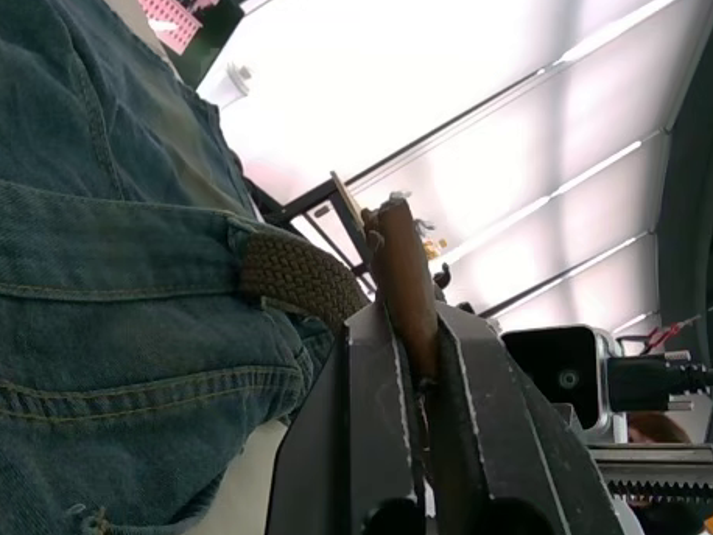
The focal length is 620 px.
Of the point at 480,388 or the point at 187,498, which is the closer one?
the point at 480,388

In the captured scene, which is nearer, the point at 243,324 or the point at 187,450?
the point at 187,450

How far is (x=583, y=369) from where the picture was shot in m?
0.228

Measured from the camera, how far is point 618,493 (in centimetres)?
17.7

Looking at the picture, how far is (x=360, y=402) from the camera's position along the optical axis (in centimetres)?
6.9

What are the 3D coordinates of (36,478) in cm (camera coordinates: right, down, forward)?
(-7.4, 4.9, 14.0)

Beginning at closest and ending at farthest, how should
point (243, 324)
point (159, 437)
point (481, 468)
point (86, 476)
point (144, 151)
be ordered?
point (481, 468), point (86, 476), point (159, 437), point (243, 324), point (144, 151)

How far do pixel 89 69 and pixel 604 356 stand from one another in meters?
0.298

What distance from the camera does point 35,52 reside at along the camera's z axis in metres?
0.292

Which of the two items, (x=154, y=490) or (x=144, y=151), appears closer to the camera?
(x=154, y=490)

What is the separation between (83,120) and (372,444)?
294 millimetres

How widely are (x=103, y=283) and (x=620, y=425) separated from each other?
0.198 meters

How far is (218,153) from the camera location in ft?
1.918

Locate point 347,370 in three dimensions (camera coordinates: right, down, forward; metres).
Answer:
(-0.001, 0.012, 0.074)

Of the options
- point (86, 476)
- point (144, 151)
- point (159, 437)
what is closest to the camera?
point (86, 476)

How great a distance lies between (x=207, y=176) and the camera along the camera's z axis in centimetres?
50.3

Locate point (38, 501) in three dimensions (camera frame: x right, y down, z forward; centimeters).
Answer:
(-7.2, 5.3, 13.6)

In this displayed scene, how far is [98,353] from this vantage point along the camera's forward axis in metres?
0.195

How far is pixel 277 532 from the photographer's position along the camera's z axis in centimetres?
5.9

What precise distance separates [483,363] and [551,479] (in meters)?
0.017

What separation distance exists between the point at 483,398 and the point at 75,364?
0.149 metres

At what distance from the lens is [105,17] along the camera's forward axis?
471 mm

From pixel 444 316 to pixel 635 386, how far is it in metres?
0.167
